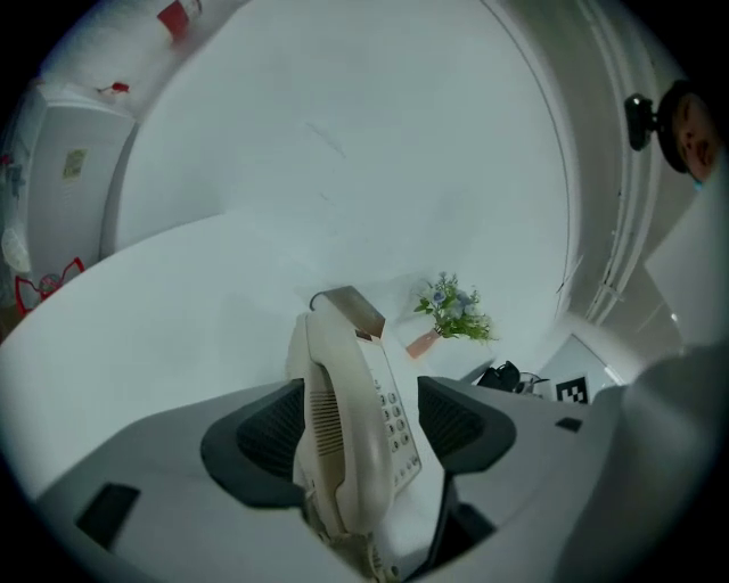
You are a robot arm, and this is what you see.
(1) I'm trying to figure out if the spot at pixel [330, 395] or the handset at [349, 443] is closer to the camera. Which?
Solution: The handset at [349, 443]
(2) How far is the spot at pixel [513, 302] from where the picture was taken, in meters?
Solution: 0.925 m
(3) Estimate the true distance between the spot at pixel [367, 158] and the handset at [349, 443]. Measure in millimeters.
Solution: 529 mm
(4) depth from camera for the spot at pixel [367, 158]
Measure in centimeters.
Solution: 37.6 cm
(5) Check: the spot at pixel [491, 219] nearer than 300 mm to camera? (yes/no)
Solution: No
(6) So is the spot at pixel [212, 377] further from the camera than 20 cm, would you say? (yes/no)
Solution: No
